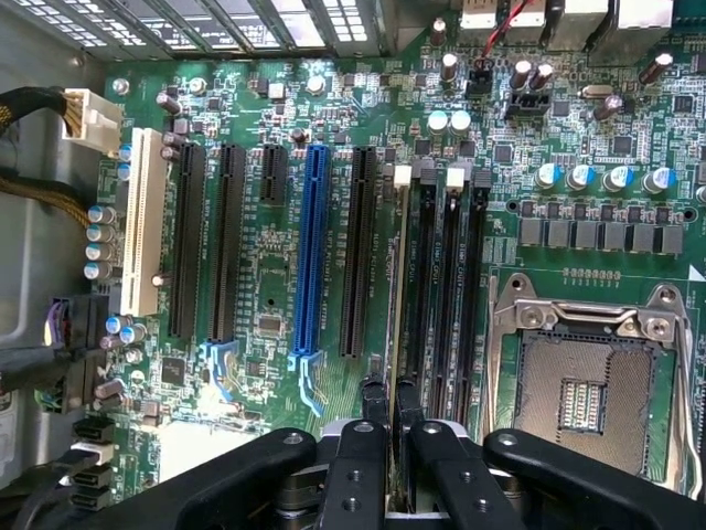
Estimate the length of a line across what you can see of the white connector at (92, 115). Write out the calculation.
Real size ≈ 2.4 cm
Opposite edges: (82, 145), (100, 96)
Size in pixels = √((100 - 82)² + (145 - 96)²) = 52 px
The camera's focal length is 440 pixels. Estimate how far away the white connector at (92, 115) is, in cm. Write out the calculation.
Distance from the camera = focal length · real size / size in pixels = 440 · 2.4 / 52 = 20.3 cm
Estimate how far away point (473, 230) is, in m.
0.18
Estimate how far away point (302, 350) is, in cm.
18.7
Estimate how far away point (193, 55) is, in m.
0.21
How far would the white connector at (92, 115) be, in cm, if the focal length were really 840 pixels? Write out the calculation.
Distance from the camera = focal length · real size / size in pixels = 840 · 2.4 / 52 = 38.8 cm
